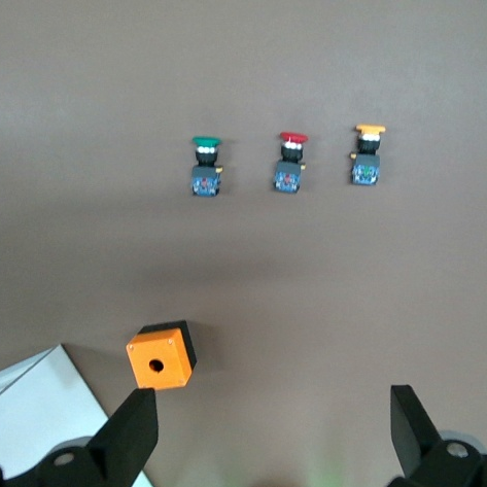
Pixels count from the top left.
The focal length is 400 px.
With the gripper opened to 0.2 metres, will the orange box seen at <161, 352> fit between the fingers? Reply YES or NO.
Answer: YES
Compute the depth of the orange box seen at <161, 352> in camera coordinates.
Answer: around 569 millimetres
